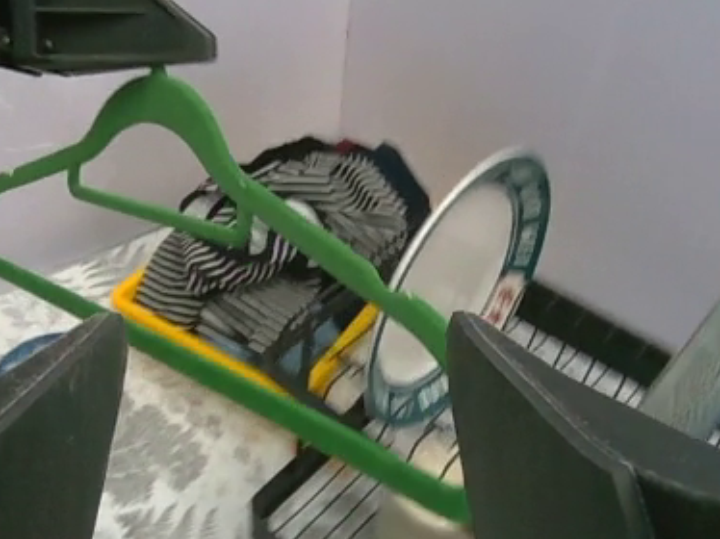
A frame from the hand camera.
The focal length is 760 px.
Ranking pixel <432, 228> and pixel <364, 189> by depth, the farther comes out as pixel <364, 189>.
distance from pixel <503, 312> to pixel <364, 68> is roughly 0.608 meters
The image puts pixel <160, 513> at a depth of 0.681 meters.
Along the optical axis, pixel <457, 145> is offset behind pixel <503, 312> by 0.432 meters.
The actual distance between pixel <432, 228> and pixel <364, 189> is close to 0.356 meters.
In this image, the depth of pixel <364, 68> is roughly 1.087 meters.
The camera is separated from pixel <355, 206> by 0.780 meters.
